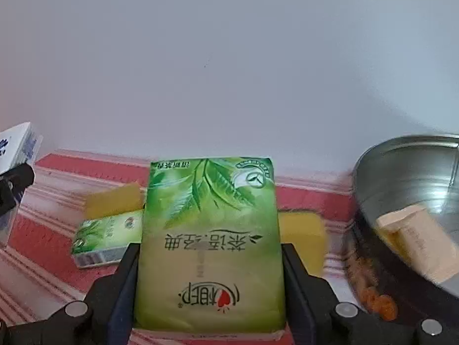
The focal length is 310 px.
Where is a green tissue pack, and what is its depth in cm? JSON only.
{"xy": [209, 276], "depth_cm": 9.9}
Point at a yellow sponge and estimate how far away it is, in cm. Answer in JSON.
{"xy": [303, 229], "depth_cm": 20.7}
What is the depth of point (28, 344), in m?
0.06
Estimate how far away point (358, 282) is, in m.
0.19
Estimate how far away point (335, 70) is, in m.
0.26
